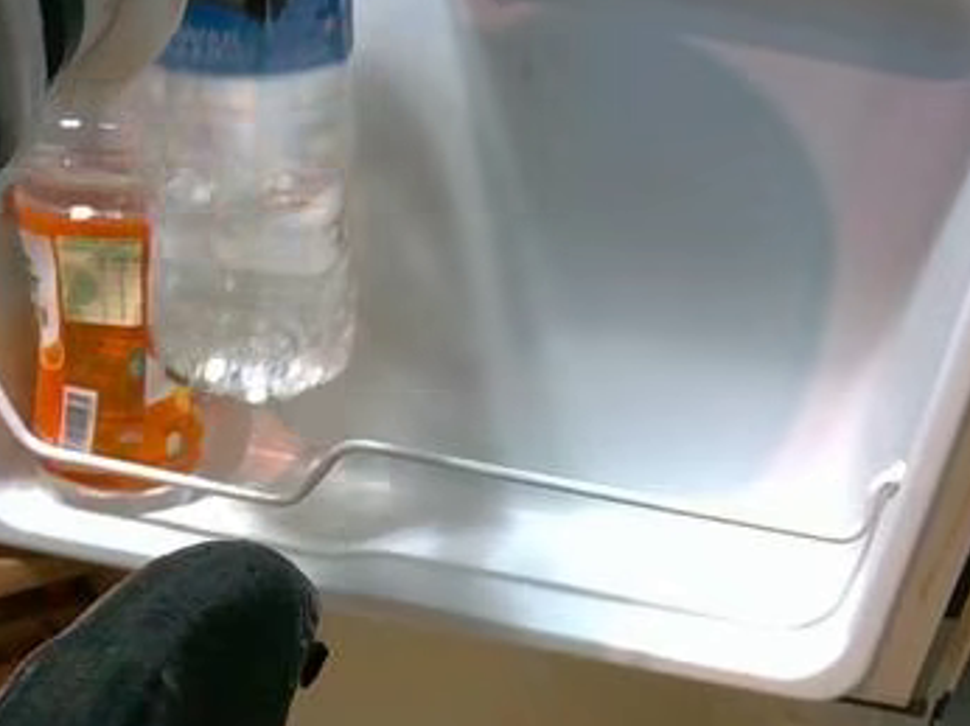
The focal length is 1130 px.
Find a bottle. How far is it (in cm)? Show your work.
Pixel: (248, 99)
Edges: (150, 129), (349, 127)
Apparent size = √((349 - 150)² + (129 - 127)²) = 199 px
True size ≈ 5.4 cm
Depth = focal length · true size / apparent size = 1130 · 5.4 / 199 = 30.7 cm
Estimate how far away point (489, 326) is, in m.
0.372
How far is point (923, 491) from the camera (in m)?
0.332
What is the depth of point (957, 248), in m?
0.319
